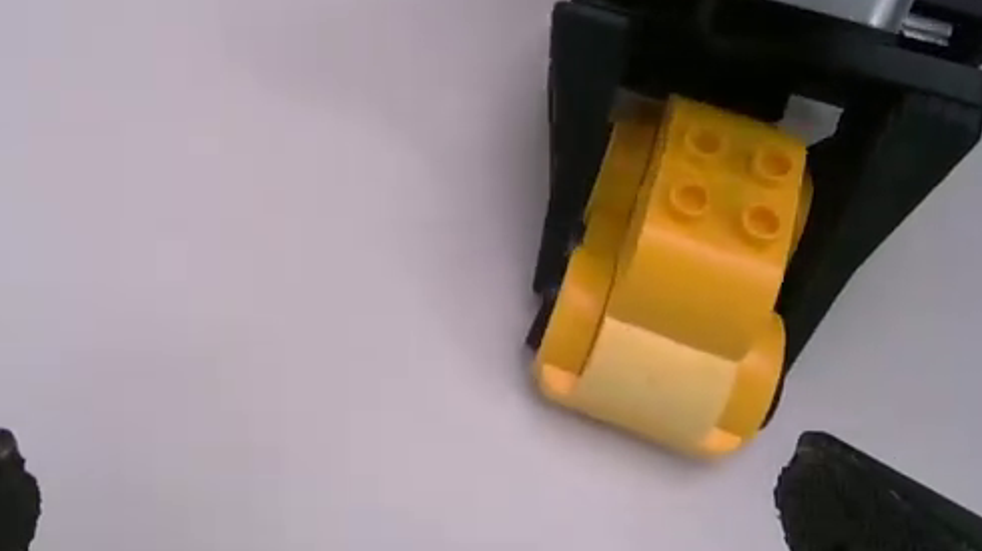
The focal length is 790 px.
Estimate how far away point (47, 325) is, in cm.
22.8
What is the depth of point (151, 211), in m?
0.247
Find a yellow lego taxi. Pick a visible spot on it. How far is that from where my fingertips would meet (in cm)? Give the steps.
Where the fingertips would meet: pixel (402, 478), depth ≈ 9.5 cm
Yellow lego taxi: pixel (698, 233), depth ≈ 17.9 cm
Ahead = object depth − fingertip depth = 17.9 − 9.5 = 8.4 cm
Right of the fingertips ≈ 6.8 cm
Down from the fingertips ≈ -2.5 cm
Distance = √(ahead² + right² + down²) = √(8.4² + 6.8² + (-2.5)²) = 11.1 cm
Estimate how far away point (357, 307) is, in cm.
23.0
